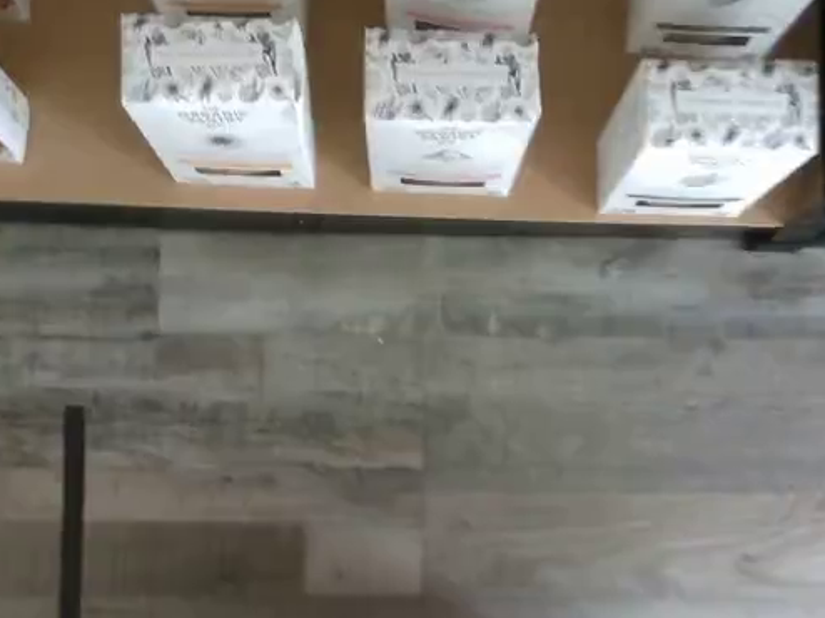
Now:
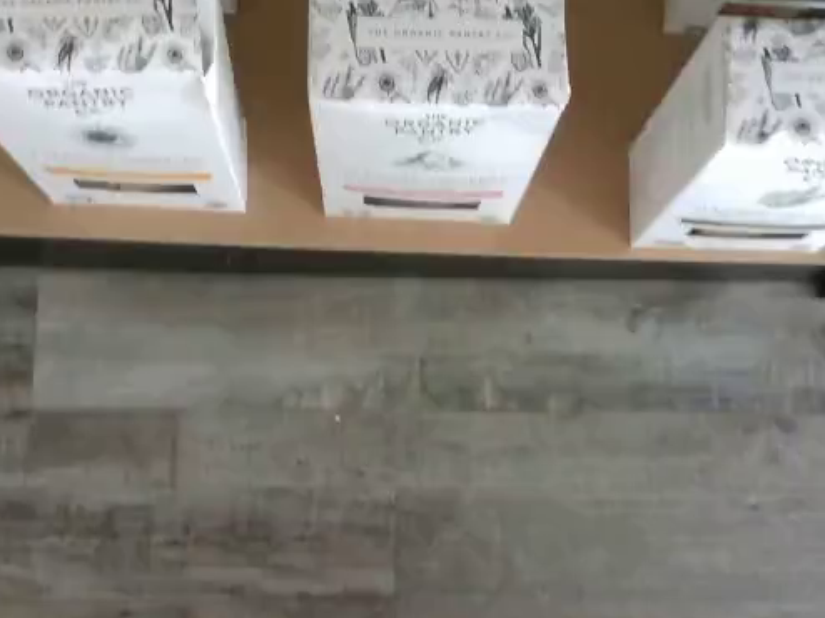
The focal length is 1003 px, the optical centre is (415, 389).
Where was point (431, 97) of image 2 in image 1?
[446, 116]
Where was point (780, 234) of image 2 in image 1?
[702, 204]
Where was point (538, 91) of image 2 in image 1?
[518, 111]
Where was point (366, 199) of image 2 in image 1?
[402, 180]
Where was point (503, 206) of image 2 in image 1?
[502, 184]
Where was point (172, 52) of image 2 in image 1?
[276, 88]
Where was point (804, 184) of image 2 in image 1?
[706, 171]
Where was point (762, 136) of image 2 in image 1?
[669, 141]
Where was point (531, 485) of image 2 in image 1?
[524, 391]
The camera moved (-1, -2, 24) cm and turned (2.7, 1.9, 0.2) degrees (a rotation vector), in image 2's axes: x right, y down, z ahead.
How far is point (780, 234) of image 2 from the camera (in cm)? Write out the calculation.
Match in image 1: (702, 204)
Lens distortion: small
Corrected for the turn = (702, 204) rotated by (-2.7, -1.9, -0.2) degrees = (664, 253)
Disparity in x = 664 - 780 = -116 px
Pixels from centre = 664 - 415 = 249 px
Depth = (focal length * move right - pixels from centre * move ahead) / disparity = (1003 * (-1) - 249 * 24) / (-116) = (-1003 - 5976) / (-116) = -6979 / (-116) = 60.2 cm
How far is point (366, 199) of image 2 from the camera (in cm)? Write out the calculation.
Match in image 1: (402, 180)
Lens distortion: small
Corrected for the turn = (402, 180) rotated by (-2.7, -1.9, -0.2) degrees = (368, 229)
Disparity in y = 229 - 199 = 30 px
Pixels from centre = 229 - 389 = -160 px
Depth = (focal length * move down - pixels from centre * move ahead) / disparity = (1003 * (-2) - (-160) * 24) / 30 = (-2006 - (-3840)) / 30 = 1834 / 30 = 61.1 cm
